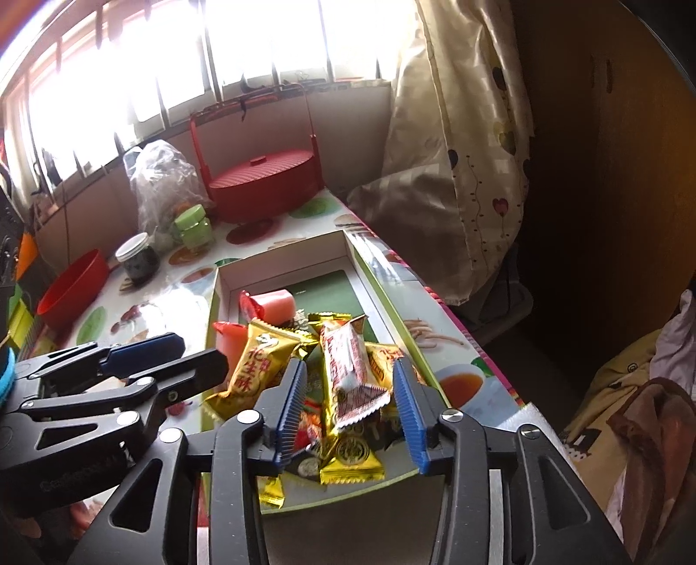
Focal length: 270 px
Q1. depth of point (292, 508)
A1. 3.9 inches

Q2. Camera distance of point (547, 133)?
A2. 17.0 inches

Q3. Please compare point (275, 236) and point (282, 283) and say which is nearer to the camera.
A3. Point (282, 283)

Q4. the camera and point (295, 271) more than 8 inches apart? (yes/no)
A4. Yes

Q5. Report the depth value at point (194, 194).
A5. 16.4 inches

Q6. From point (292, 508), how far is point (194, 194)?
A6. 20.0 inches

